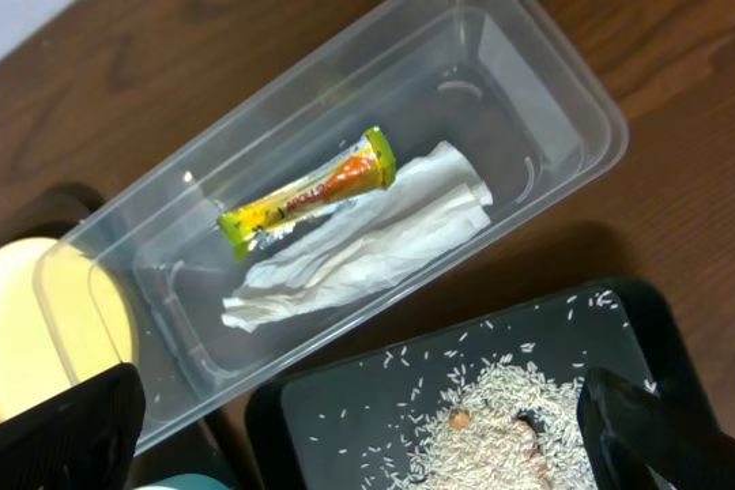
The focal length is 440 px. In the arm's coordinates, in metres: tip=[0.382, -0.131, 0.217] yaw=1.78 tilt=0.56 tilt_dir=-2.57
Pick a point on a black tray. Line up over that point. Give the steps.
Black tray: pixel (621, 338)
Spot straight below the gripper: (426, 319)
Gap right in the image ≈ 0.126 m
Gap up in the image ≈ -0.009 m
Image right, in the arm's axes = (cos(yaw), sin(yaw)) = (cos(1.78), sin(1.78)) = (-0.208, 0.978)
Image up, in the arm's axes = (-sin(yaw), cos(yaw)) = (-0.978, -0.208)
Move = gap right × image right + gap up × image up = 0.126 × (-0.208, 0.978) + (-0.009) × (-0.978, -0.208) = (-0.017, 0.125) m
New position = tip + move = (0.382, -0.131) + (-0.017, 0.125) = (0.365, -0.006) m
Length of the move = √((-0.017)² + 0.125²) = 0.126 m
Lined up before moving (within 0.02 m)? 0.126 ≥ 0.02, so no
